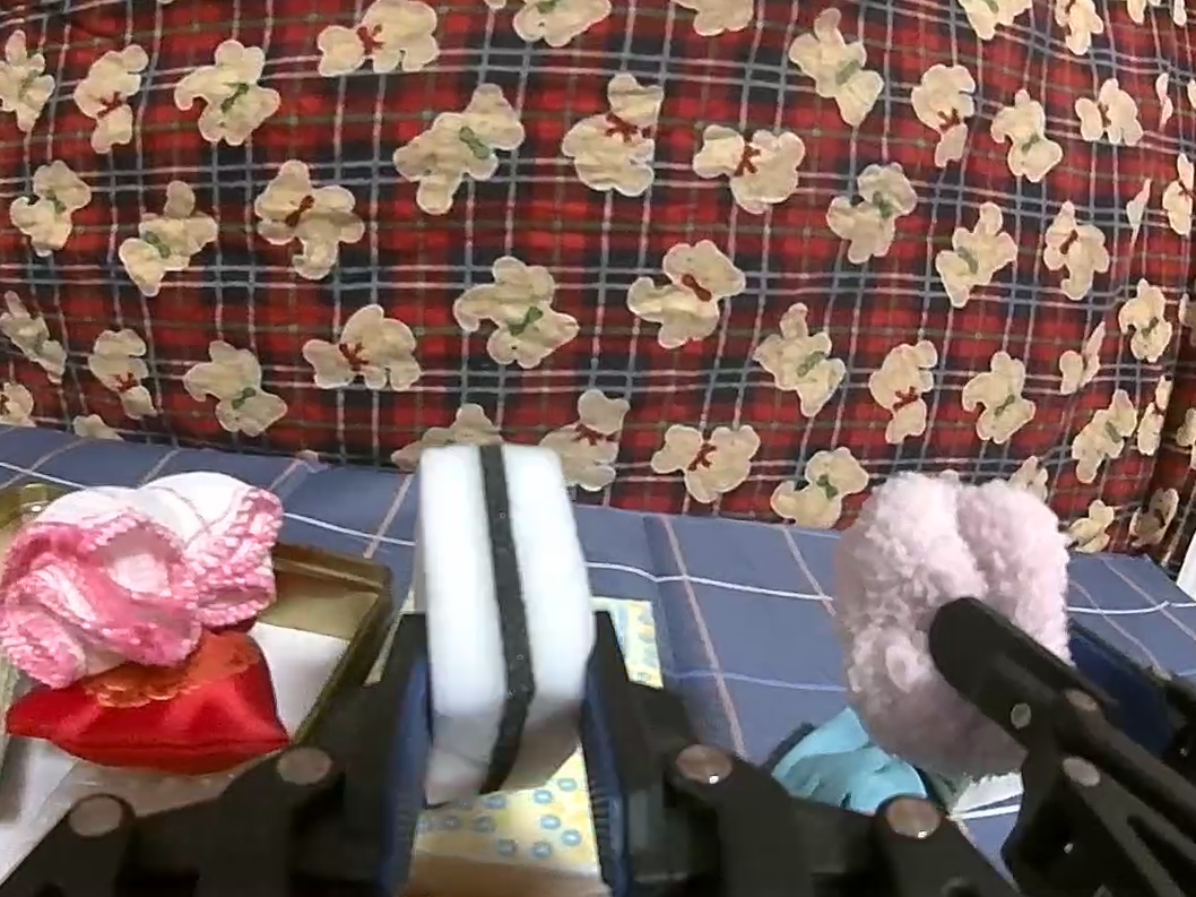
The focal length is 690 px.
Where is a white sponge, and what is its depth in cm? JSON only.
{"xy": [502, 592], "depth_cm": 11.0}
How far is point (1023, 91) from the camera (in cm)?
36.1
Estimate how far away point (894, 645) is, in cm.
13.5
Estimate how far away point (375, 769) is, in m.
0.08
